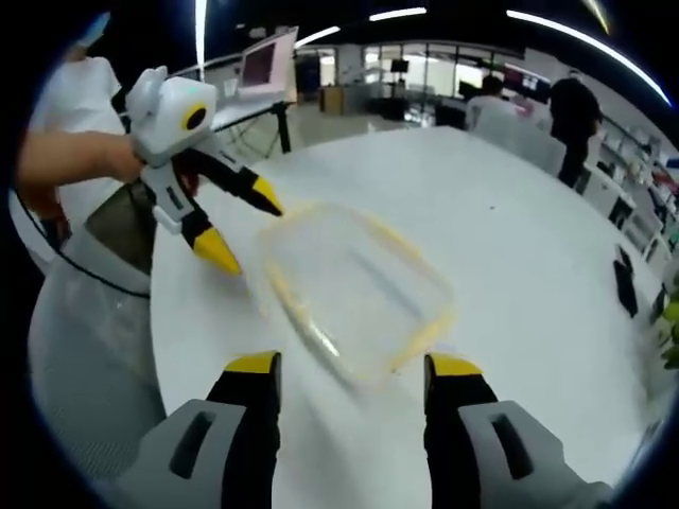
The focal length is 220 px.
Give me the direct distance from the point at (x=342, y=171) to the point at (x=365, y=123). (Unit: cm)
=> 403.8
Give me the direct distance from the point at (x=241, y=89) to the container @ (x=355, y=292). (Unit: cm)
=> 84.8
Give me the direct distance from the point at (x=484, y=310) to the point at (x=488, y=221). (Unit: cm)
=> 19.1
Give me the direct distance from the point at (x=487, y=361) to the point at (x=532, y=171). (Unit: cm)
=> 74.2
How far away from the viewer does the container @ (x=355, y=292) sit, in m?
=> 0.245
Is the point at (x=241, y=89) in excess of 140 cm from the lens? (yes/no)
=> No
